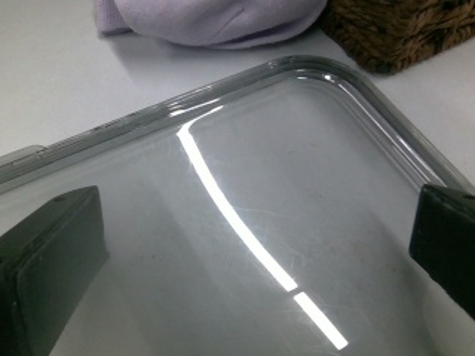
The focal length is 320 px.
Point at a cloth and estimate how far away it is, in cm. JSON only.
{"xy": [224, 24], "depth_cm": 12.9}
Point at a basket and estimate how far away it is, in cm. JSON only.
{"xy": [391, 33], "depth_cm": 12.0}
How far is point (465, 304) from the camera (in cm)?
7.1
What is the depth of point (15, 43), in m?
0.15
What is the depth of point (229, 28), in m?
0.13
